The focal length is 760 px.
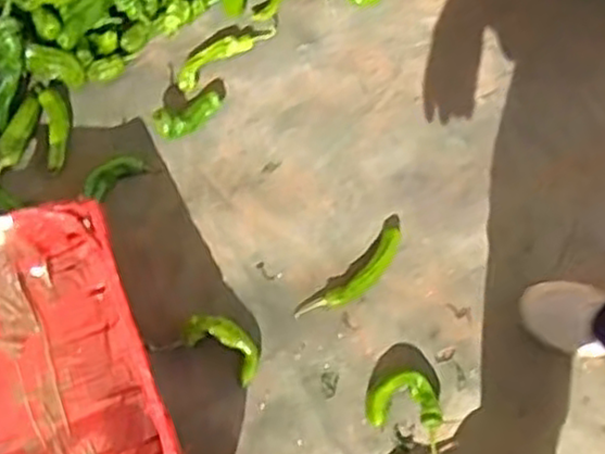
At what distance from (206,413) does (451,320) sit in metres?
0.392

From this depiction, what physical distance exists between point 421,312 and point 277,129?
368 millimetres

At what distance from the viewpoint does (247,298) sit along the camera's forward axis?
1.152 metres

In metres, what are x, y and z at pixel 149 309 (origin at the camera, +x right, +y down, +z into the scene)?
(-0.231, 0.124, 1.131)

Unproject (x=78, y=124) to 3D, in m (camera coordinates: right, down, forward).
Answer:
(-0.366, -0.168, 1.221)

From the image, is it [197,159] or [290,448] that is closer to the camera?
[290,448]

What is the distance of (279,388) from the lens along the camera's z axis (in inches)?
44.05

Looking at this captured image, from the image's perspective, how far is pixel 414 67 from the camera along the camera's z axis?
128.0 cm

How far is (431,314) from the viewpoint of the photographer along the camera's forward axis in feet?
3.842

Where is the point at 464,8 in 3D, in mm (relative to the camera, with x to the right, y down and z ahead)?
(271, -368, 1308)

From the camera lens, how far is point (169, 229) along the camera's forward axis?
1198 mm

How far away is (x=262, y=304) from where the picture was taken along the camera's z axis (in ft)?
3.763

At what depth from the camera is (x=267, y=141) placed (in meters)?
1.247

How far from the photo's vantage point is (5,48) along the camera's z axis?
1.103m

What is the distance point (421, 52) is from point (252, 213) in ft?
1.300

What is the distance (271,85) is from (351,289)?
364 mm

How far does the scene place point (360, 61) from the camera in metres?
1.273

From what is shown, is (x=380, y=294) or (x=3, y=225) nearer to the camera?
(x=3, y=225)

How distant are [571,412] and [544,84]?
1.717 ft

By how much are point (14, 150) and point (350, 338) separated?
0.606 meters
